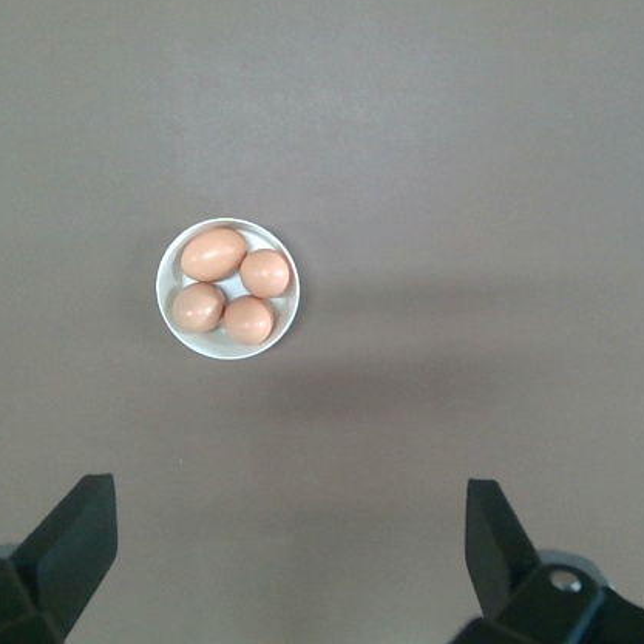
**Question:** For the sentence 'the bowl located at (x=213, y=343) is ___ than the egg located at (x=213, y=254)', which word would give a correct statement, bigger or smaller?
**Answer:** Bigger

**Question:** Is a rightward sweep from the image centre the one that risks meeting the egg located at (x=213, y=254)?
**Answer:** No

